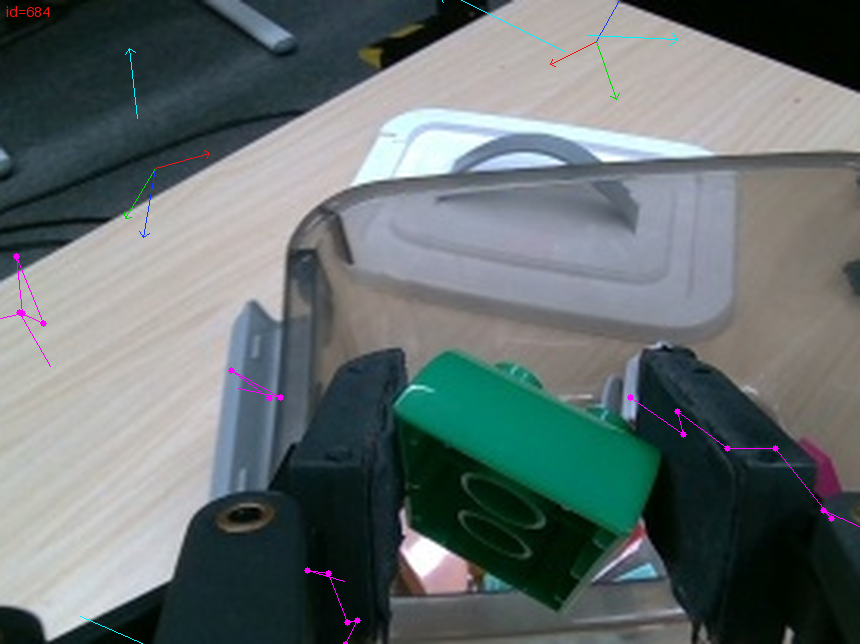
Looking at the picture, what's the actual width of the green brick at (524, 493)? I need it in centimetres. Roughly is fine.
The green brick at (524, 493) is roughly 3 cm across.

